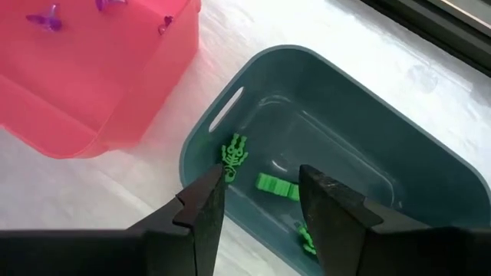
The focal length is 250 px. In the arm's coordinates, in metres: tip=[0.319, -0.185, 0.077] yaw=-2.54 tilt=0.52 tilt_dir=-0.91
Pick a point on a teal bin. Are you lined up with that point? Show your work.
Teal bin: pixel (430, 164)
Going straight down, the gripper lands at: (263, 178)
Error right in the picture ≈ 0.096 m
Error up in the picture ≈ 0.007 m
Picture right, in the arm's axes = (cos(yaw), sin(yaw)) = (cos(-2.54), sin(-2.54)) = (-0.824, -0.566)
Picture up, in the arm's axes = (-sin(yaw), cos(yaw)) = (0.566, -0.824)
Move = error right * picture right + error up * picture up = 0.096 * (-0.824, -0.566) + 0.007 * (0.566, -0.824) = (-0.075, -0.060) m
Target = tip + move = (0.319, -0.185) + (-0.075, -0.060) = (0.244, -0.245) m
Distance to move = sqrt((-0.075)^2 + (-0.060)^2) = 0.096 m
Lined up (within 0.02 m)? 0.096 >= 0.02, so no
